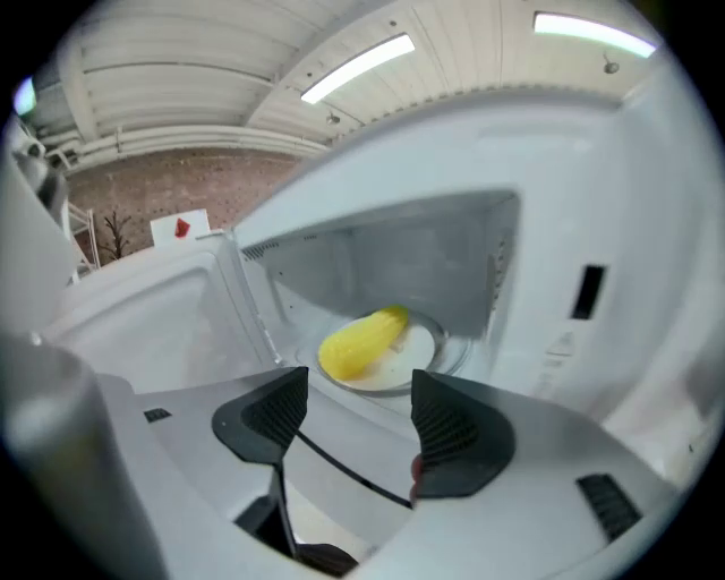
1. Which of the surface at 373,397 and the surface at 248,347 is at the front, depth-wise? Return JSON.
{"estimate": "surface at 373,397"}
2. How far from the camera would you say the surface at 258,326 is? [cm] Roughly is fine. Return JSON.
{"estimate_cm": 24}
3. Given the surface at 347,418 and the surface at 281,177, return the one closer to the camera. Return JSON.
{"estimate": "surface at 347,418"}
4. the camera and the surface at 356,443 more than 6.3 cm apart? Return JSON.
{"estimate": true}
